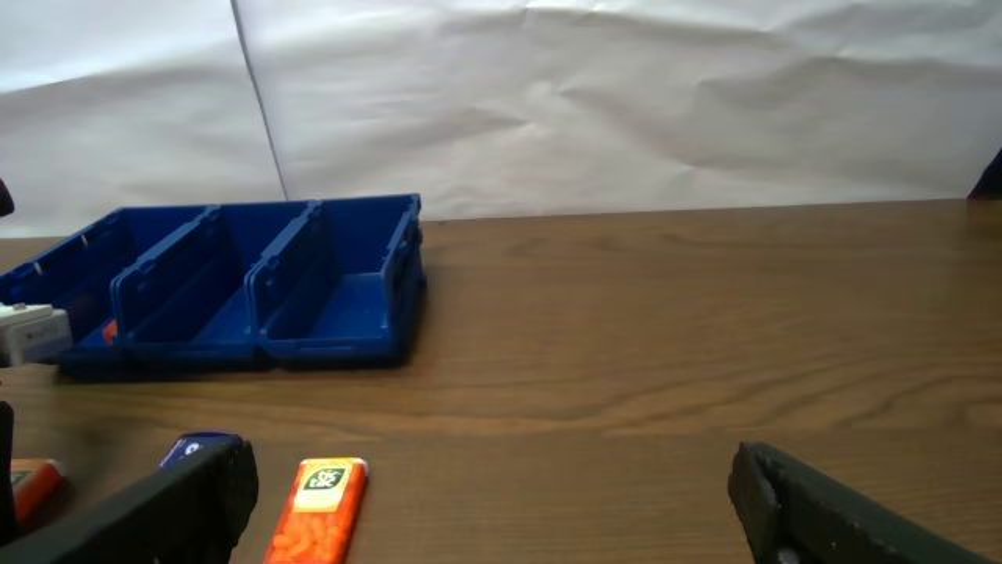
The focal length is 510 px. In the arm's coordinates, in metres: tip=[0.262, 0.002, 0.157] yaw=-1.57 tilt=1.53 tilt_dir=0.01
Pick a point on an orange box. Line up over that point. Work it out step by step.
Orange box: pixel (310, 539)
Where the gripper would land: below the image
Offset right in the image ~ -0.105 m
Offset up in the image ~ 0.079 m
Image right, in the arm's axes = (cos(yaw), sin(yaw)) = (cos(-1.57), sin(-1.57)) = (0.001, -1.000)
Image up, in the arm's axes = (-sin(yaw), cos(yaw)) = (1.000, 0.001)
Move = offset right * image right + offset up * image up = -0.105 * (0.001, -1.000) + 0.079 * (1.000, 0.001) = (0.079, 0.105) m
New position = tip + move = (0.262, 0.002) + (0.079, 0.105) = (0.341, 0.107) m
Length of the move = sqrt(0.079**2 + 0.105**2) = 0.131 m
Lined up to begin with (within 0.02 m)? 0.131 >= 0.02, so no
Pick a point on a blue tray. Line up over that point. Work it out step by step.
Blue tray: pixel (276, 281)
Where the gripper would land: below the image
Offset right in the image ~ -0.177 m
Offset up in the image ~ 0.251 m
Image right, in the arm's axes = (cos(yaw), sin(yaw)) = (cos(-1.57), sin(-1.57)) = (0.001, -1.000)
Image up, in the arm's axes = (-sin(yaw), cos(yaw)) = (1.000, 0.001)
Move = offset right * image right + offset up * image up = -0.177 * (0.001, -1.000) + 0.251 * (1.000, 0.001) = (0.251, 0.177) m
New position = tip + move = (0.262, 0.002) + (0.251, 0.177) = (0.513, 0.179) m
Length of the move = sqrt(0.251**2 + 0.177**2) = 0.307 m
Lined up to begin with (within 0.02 m)? 0.307 >= 0.02, so no
